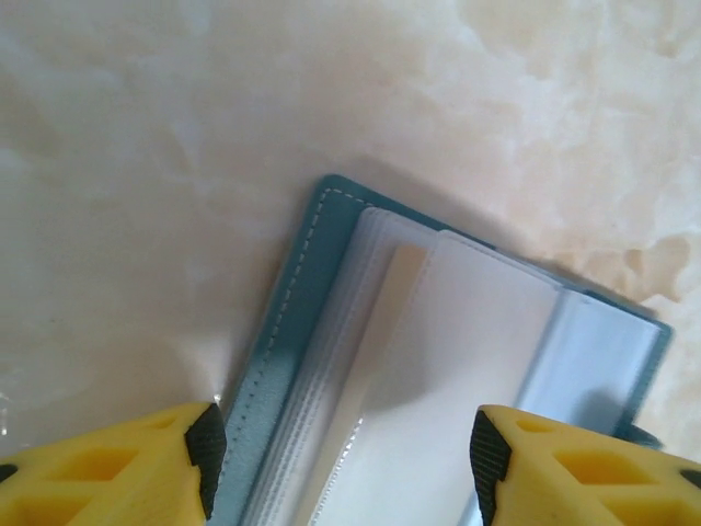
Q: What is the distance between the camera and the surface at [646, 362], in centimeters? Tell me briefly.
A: Maybe 17.0 cm.
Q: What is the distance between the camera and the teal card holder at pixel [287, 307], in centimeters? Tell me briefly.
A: Maybe 10.4 cm.
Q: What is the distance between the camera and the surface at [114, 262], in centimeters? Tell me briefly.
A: Maybe 8.7 cm.
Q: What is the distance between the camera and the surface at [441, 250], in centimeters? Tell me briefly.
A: Maybe 11.8 cm.
